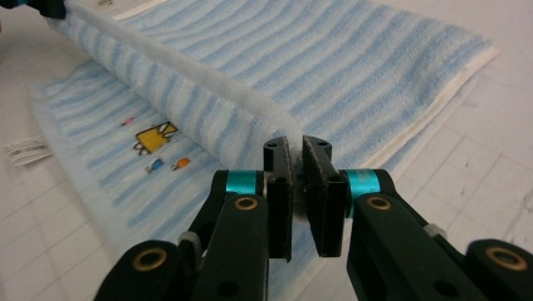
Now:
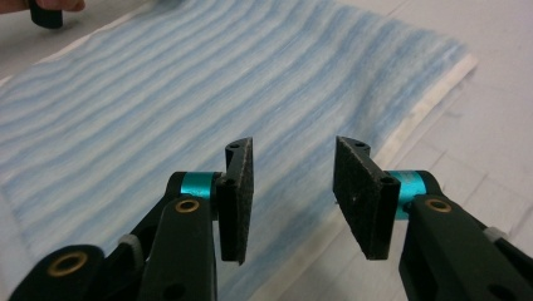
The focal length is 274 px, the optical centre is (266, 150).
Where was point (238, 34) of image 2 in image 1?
[269, 31]
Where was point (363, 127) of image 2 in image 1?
[394, 111]
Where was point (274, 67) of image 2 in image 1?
[307, 60]
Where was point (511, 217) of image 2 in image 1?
[524, 186]
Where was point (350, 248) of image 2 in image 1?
hidden
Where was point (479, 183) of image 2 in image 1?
[496, 160]
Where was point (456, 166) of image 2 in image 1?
[476, 146]
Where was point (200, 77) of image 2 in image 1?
[239, 67]
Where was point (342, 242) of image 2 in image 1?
hidden
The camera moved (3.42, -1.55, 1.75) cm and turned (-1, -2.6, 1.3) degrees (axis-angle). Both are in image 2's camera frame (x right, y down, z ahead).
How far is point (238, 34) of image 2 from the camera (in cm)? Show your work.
Same point in image 1: (269, 31)
Lens distortion: small
Corrected for the turn = (269, 31) rotated by (1, 2.6, -1.3) degrees = (279, 25)
Disparity in x = 279 - 238 = 41 px
Pixels from centre = 279 - 266 = 13 px
Depth = (focal length * move right - pixels from centre * move ahead) / disparity = (274 * 3.42 - 13 * 1.75) / 41 = (937.08 - 22.75) / 41 = 914.33 / 41 = 22.3 cm
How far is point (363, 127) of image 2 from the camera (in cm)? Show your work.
Same point in image 1: (394, 111)
Lens distortion: small
Corrected for the turn = (394, 111) rotated by (1, 2.6, -1.3) degrees = (409, 102)
Disparity in x = 409 - 363 = 46 px
Pixels from centre = 409 - 266 = 143 px
Depth = (focal length * move right - pixels from centre * move ahead) / disparity = (274 * 3.42 - 143 * 1.75) / 46 = (937.08 - 250.25) / 46 = 686.83 / 46 = 14.9 cm
